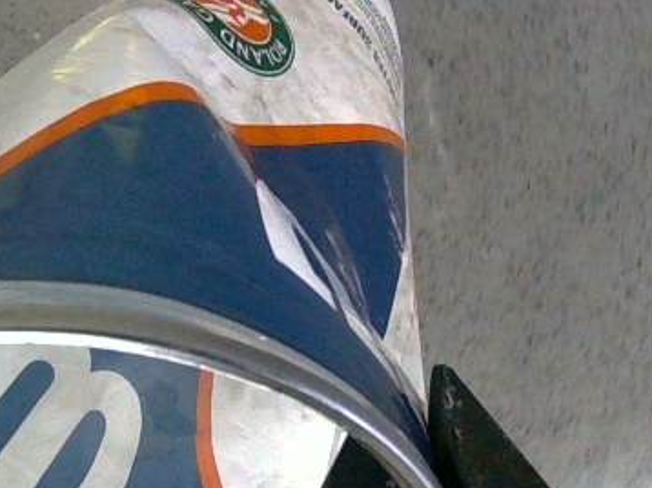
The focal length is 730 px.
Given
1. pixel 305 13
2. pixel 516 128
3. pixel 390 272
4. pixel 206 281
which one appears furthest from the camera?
pixel 516 128

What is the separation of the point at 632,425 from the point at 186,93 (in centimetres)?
30.3

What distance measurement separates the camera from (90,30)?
11.6cm

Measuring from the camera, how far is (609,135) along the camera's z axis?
12.38 inches

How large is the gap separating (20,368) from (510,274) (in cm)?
24.9

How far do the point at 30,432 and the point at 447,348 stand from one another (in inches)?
9.69

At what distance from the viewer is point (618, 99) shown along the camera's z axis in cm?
31.1

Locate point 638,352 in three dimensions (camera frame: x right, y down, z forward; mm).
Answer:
(143, 49, 328)

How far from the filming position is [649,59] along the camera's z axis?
306 millimetres

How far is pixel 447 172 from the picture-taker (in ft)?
1.077

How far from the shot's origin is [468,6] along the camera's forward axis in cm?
31.5

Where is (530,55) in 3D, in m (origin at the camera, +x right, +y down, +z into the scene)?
(0.089, -0.082, 0.314)

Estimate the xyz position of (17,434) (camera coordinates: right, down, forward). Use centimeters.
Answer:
(-5.1, 3.2, 12.2)

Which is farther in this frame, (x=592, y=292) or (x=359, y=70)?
(x=592, y=292)

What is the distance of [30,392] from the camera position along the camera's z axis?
0.124 metres

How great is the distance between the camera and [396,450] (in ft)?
0.239

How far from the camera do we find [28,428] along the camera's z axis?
0.123m

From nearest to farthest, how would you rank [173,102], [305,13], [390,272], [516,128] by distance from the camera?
[173,102]
[390,272]
[305,13]
[516,128]

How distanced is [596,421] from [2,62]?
338mm

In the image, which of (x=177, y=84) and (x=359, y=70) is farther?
(x=359, y=70)

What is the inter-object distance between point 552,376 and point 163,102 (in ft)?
0.935

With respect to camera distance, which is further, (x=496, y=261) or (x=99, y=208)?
(x=496, y=261)
